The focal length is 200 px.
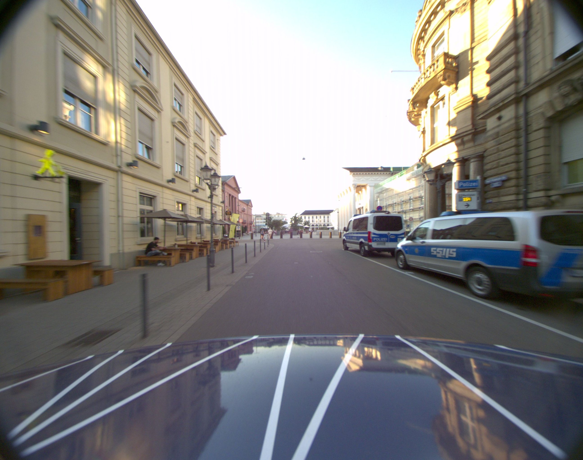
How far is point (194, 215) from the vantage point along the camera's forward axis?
48.2ft

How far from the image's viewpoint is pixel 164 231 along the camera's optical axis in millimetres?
11080

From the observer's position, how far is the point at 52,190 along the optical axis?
6.05 metres

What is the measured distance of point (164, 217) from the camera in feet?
29.6

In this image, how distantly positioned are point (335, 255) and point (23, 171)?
12467 millimetres

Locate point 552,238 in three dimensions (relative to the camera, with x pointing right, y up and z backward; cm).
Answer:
(437, -11, -344)

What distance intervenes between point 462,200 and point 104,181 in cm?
1661

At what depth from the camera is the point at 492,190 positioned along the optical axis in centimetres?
1036

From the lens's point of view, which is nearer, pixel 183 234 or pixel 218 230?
pixel 183 234

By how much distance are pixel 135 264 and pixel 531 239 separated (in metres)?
12.1

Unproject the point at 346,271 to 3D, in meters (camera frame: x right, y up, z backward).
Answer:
(2.04, -1.51, -7.80)

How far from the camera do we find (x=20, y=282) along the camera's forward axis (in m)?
5.24

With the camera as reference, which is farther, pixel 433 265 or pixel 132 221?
pixel 132 221

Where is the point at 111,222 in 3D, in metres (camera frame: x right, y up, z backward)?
(-7.09, 0.38, -8.00)

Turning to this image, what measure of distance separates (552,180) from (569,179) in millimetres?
477

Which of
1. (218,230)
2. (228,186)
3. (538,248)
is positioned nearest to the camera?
(538,248)

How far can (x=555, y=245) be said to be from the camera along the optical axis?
3.41 meters

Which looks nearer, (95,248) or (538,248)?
(538,248)

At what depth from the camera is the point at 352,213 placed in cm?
6677

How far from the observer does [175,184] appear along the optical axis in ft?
39.9

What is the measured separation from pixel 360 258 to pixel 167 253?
9.72 meters

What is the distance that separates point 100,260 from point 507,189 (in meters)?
17.7

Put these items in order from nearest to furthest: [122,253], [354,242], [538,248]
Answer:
[538,248], [122,253], [354,242]
